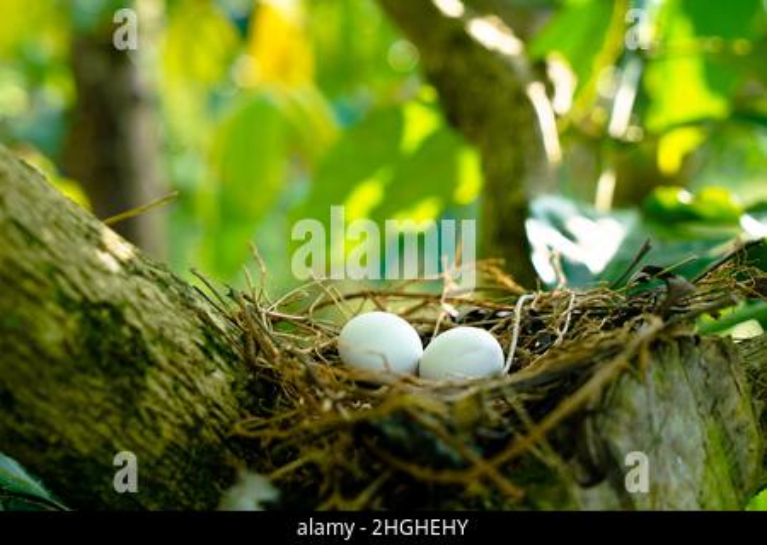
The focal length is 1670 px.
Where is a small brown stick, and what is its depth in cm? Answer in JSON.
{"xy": [140, 210], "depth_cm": 57.4}
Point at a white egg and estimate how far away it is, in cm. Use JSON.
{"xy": [462, 355], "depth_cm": 57.6}
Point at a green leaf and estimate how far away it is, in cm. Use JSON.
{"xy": [244, 179], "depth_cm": 109.5}
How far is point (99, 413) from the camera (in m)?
0.514
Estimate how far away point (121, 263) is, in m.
0.530
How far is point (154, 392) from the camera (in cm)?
52.3
